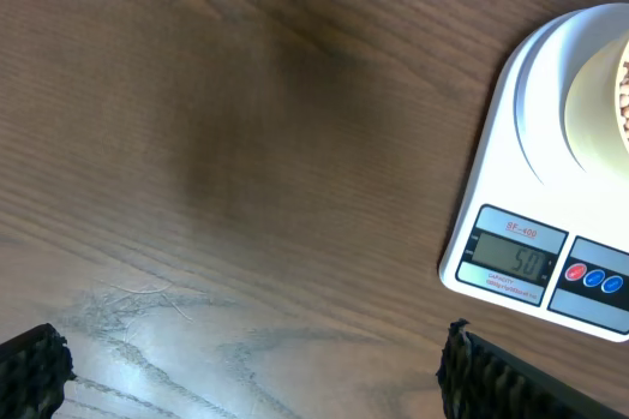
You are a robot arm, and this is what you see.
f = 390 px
L/R offset to the scale at pixel [543, 168] from the tips? Reply in plain English.

Should be 189 mm to the right.

Along the gripper's pointing direction, how far is the fingertip plane from the scale at pixel [543, 168]? Reply in plain English.

Something like 173 mm.

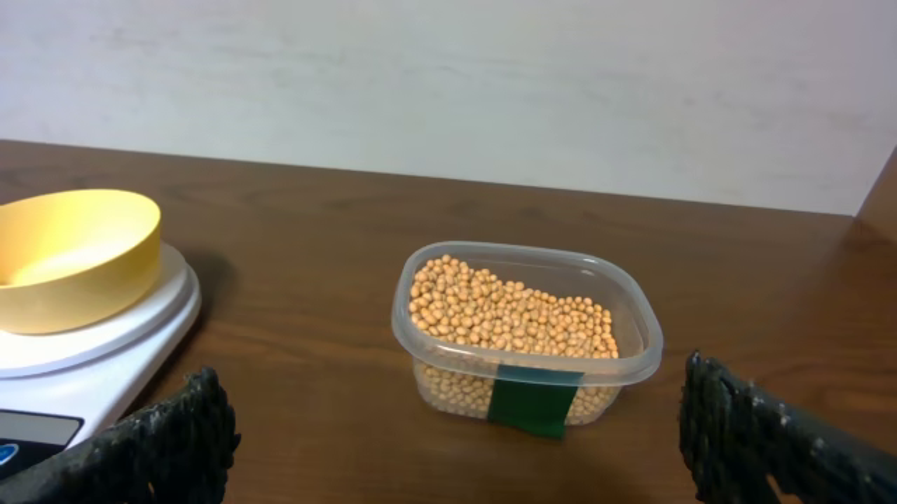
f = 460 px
L/R offset to the green label at pixel [533, 403] from the tips? Reply in plain English.

Should be 52 mm to the right.

Along the gripper's pointing direction, how far is the fingertip plane from the green label at pixel [533, 403]? Reply in plain English.

Something like 134 mm.

